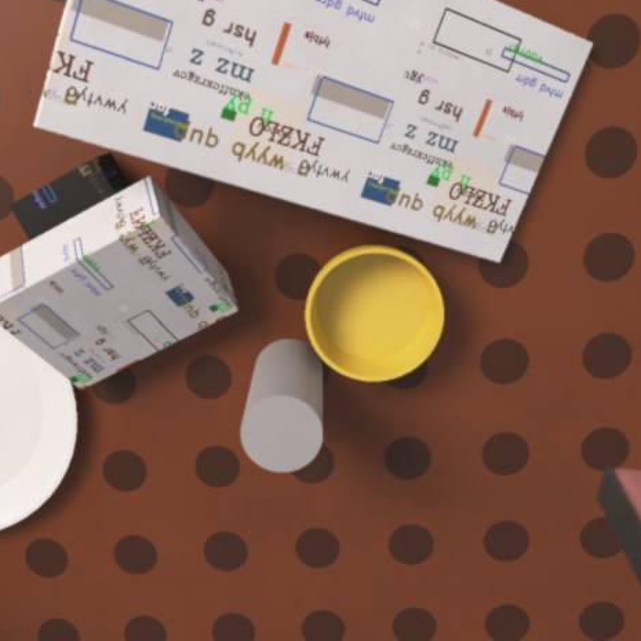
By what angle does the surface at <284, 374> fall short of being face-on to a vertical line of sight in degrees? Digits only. 90
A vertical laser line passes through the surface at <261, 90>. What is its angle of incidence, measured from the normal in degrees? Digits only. 22
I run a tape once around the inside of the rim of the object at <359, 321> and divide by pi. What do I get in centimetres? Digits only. 5.7
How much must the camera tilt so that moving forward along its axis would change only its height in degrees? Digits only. 15
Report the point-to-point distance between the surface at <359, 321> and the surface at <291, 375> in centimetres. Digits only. 5.9
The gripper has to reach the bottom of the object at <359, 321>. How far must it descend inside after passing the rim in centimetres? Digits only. 1.9
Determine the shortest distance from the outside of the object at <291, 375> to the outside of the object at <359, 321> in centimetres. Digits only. 0.5
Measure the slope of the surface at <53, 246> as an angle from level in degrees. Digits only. 51
